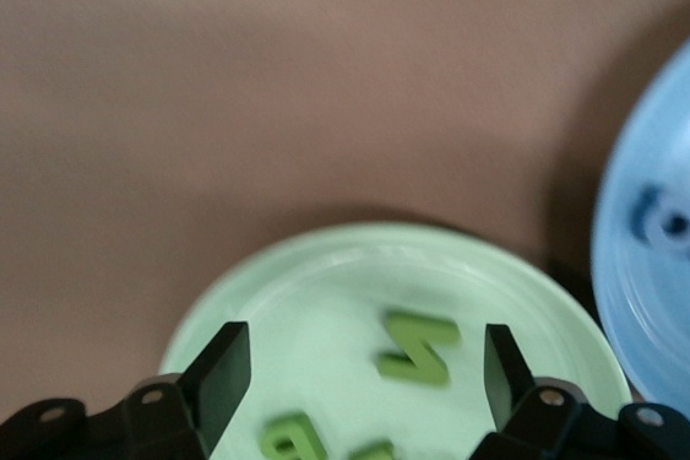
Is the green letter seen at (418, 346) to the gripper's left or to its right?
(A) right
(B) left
A
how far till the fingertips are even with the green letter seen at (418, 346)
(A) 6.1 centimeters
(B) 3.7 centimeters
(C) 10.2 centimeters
B
